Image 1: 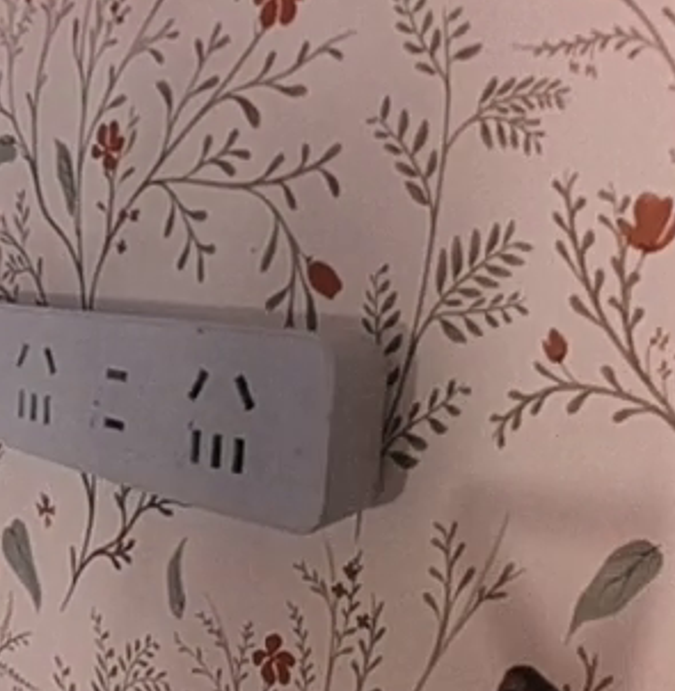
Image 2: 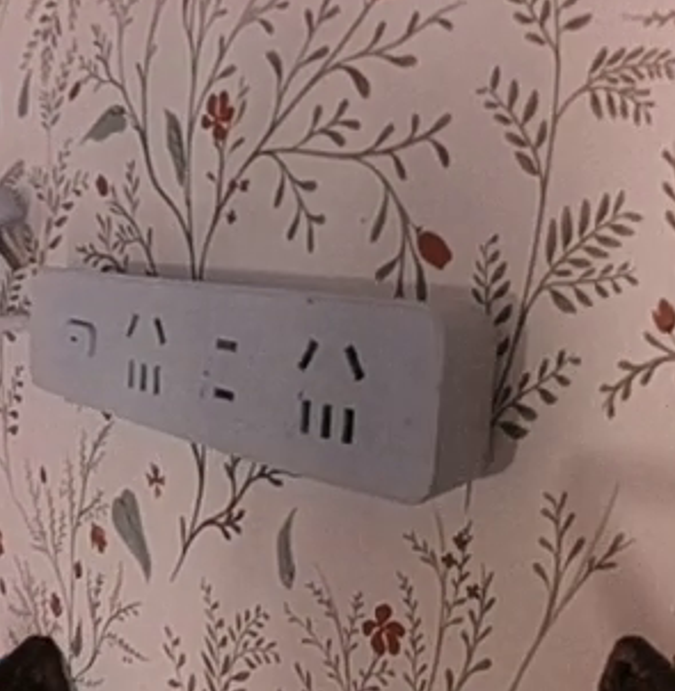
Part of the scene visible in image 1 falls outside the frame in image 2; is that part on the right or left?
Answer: Right
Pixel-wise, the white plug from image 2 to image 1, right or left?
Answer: Left
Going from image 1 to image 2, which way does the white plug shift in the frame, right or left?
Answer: Right
